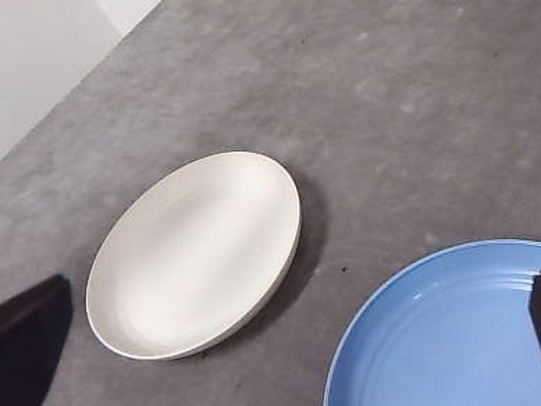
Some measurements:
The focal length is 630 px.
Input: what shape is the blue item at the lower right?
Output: Round, cut off by the frame
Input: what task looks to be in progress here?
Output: Possibly picking up or moving dishes
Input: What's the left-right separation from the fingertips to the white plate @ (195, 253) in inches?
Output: left: 3.6
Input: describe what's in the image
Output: A cream-white dish and a partly visible blue plate sit on a mottled grey surface, with dark gripper fingers at the left and right edges.
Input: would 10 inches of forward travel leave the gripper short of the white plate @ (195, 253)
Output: Yes
